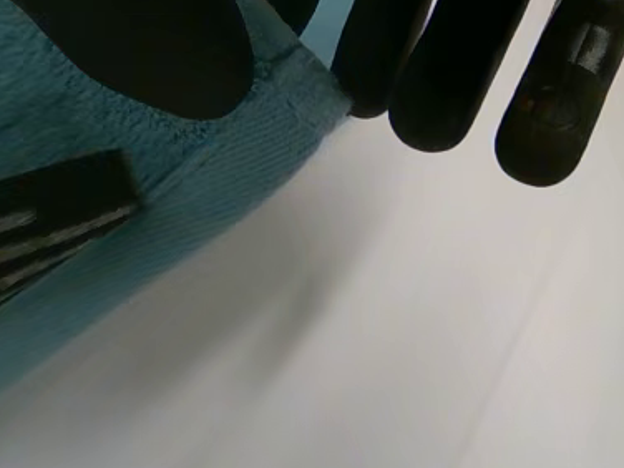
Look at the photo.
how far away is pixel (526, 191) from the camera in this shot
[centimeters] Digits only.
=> 35.3
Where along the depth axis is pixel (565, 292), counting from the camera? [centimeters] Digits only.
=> 34.1
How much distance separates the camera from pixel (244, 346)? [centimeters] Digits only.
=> 20.6
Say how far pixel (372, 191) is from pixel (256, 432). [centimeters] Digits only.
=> 11.0
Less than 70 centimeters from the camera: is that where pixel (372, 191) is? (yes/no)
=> yes
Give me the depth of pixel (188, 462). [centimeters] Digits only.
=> 18.3
